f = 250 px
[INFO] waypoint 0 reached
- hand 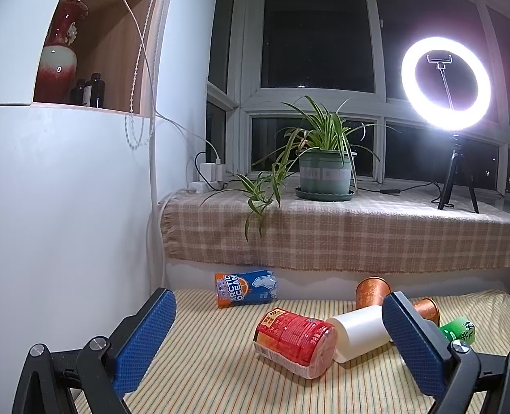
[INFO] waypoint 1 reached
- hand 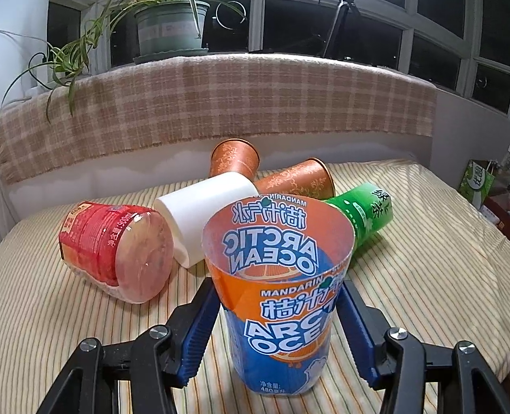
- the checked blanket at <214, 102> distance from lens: 0.351 m
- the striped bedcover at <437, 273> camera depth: 0.222 m
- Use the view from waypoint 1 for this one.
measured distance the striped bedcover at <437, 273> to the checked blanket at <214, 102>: 0.378 m
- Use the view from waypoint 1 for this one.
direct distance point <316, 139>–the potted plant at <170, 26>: 0.342 m
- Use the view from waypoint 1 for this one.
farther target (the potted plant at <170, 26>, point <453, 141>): point <453, 141>
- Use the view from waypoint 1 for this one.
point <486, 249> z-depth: 0.239 m
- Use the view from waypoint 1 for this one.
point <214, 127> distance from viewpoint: 0.373 m
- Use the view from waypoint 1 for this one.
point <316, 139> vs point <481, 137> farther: point <481, 137>
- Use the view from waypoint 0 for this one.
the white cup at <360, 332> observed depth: 0.289 m
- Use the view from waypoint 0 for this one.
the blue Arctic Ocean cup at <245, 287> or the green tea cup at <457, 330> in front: the green tea cup
